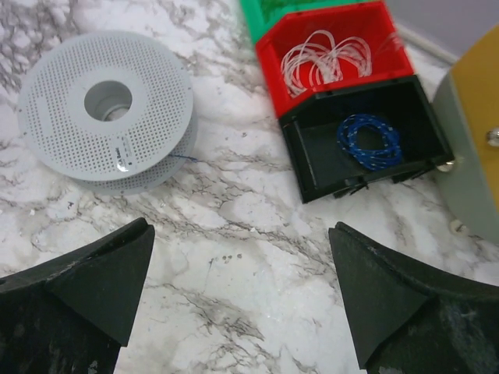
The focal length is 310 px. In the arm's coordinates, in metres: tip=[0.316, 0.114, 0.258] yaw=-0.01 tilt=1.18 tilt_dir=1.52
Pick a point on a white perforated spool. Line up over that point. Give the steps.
White perforated spool: pixel (103, 72)
Going straight down, the gripper lands at: (232, 263)
Gap right in the picture: about -0.159 m
Gap up in the picture: about 0.221 m
Picture right, in the arm's axes = (cos(yaw), sin(yaw)) = (cos(-0.01), sin(-0.01)) = (1.000, -0.010)
Picture up, in the arm's axes = (-sin(yaw), cos(yaw)) = (0.010, 1.000)
Move = gap right * picture right + gap up * picture up = -0.159 * (1.000, -0.010) + 0.221 * (0.010, 1.000) = (-0.157, 0.223) m
Target = tip + move = (0.316, 0.114) + (-0.157, 0.223) = (0.159, 0.337) m
Distance to move = sqrt((-0.157)^2 + 0.223^2) = 0.273 m
Lined up before the move (within 0.02 m)? 0.273 >= 0.02, so no
